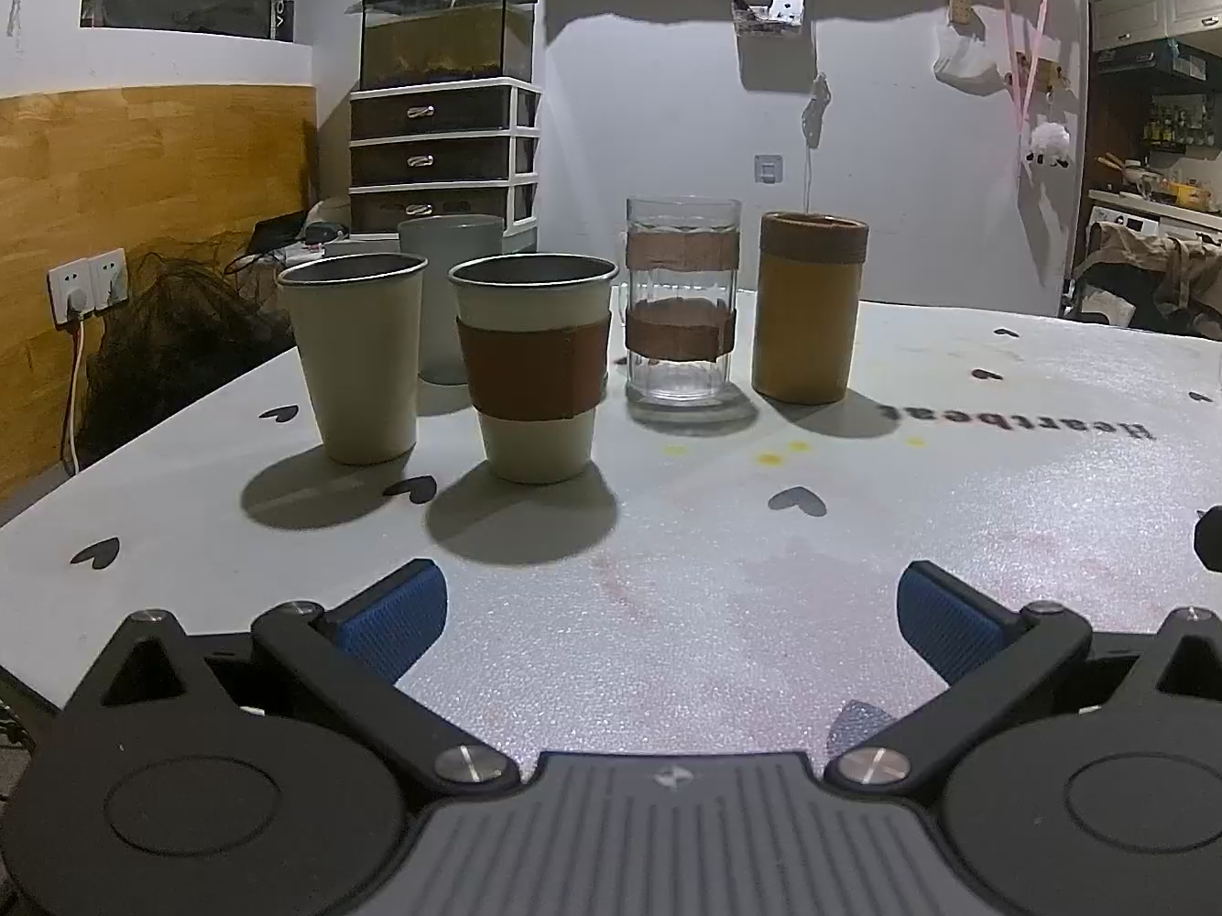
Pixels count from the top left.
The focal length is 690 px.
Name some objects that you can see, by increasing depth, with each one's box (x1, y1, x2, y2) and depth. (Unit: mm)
white cup with brown sleeve: [449, 254, 617, 485], 296 mm
clear glass cup: [624, 197, 741, 409], 414 mm
brown cylindrical cup: [753, 213, 869, 405], 416 mm
gray cup: [398, 214, 504, 385], 434 mm
white wall socket: [90, 248, 128, 311], 787 mm

